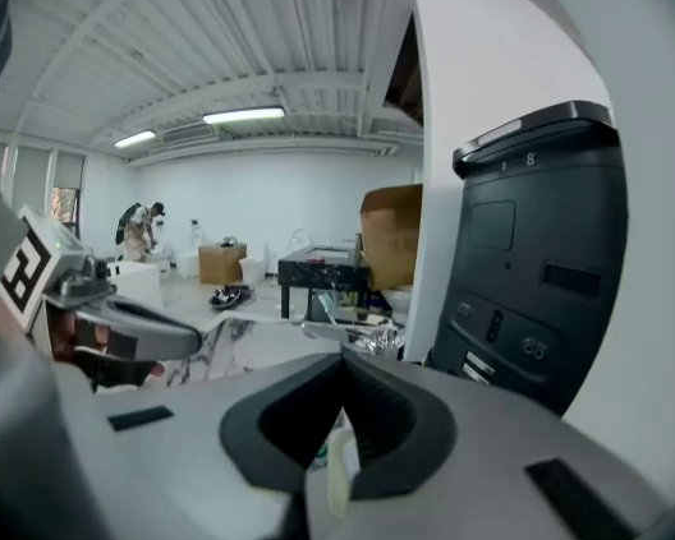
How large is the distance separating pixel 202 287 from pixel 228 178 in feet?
7.123

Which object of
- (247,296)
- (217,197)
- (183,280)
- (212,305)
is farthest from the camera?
(217,197)

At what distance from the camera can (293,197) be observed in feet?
11.198

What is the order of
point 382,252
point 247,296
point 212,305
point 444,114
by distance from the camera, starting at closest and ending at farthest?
point 444,114 → point 382,252 → point 212,305 → point 247,296

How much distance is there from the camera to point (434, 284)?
798mm

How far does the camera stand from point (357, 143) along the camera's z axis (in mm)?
2923

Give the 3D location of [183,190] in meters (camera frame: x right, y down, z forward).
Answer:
(-3.308, -1.643, 3.291)

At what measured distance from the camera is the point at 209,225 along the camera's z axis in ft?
11.402

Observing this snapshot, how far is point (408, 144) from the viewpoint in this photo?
9.945 ft

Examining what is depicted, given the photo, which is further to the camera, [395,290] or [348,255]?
[348,255]

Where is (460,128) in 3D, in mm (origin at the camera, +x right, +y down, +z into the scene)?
(565, -642, 656)

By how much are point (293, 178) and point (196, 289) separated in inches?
101.38

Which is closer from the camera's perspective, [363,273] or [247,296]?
[363,273]

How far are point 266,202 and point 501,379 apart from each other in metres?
3.860

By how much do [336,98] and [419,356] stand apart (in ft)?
10.344

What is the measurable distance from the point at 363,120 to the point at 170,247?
4.593m

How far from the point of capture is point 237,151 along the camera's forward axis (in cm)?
317.4

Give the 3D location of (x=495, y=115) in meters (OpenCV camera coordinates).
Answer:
(0.792, -0.763, 0.620)

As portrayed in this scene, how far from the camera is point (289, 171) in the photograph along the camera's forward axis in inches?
130.31

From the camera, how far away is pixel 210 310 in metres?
2.106

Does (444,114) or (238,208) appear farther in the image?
(238,208)

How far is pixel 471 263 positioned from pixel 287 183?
3.549m

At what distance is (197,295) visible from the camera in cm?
248.4
